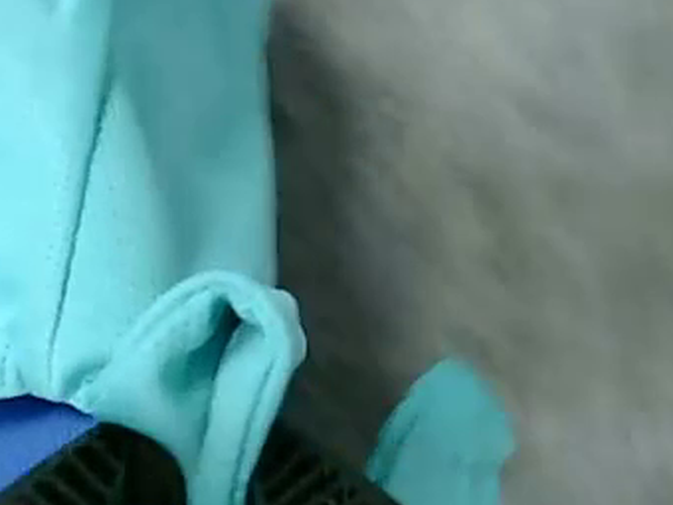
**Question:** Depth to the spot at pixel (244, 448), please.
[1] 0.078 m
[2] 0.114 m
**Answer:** 2

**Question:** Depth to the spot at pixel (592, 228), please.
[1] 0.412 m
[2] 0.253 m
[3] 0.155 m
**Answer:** 2

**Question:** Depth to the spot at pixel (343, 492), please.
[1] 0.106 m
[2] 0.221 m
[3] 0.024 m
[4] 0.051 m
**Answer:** 1

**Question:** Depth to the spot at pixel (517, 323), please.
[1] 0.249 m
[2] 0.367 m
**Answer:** 1

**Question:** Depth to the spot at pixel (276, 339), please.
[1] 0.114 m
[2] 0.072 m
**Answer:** 1

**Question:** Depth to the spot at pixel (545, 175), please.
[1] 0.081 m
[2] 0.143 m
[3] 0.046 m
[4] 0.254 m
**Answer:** 4

